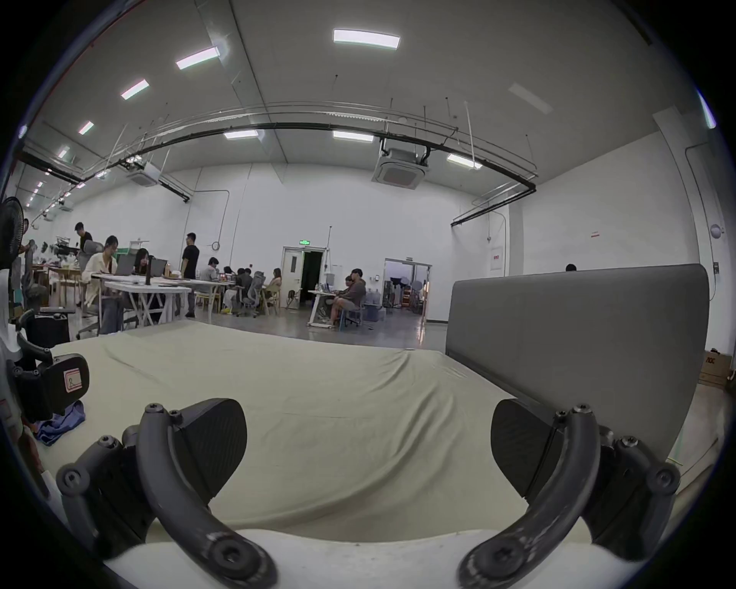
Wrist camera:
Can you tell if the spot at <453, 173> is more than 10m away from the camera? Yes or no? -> no
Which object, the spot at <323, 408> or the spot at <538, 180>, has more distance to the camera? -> the spot at <538, 180>
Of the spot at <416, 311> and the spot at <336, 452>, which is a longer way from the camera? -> the spot at <416, 311>
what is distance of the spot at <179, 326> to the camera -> 1.09m
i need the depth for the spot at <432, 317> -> 7.69m
